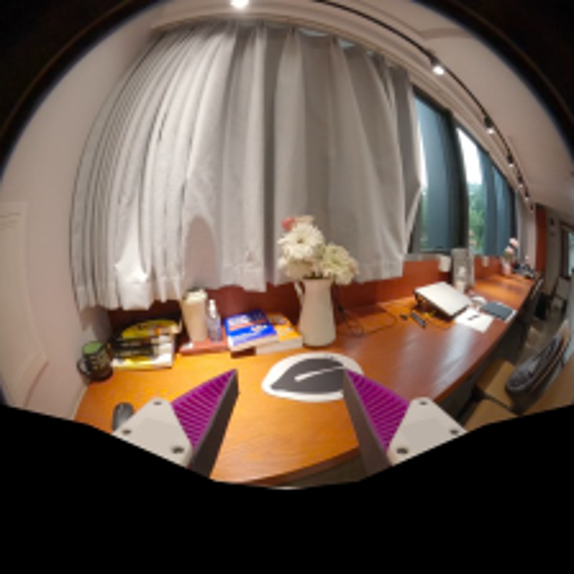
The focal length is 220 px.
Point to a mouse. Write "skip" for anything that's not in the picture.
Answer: x=121, y=413
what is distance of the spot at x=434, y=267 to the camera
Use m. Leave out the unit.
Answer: 1.152
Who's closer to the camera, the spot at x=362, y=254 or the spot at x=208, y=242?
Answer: spot at x=208, y=242
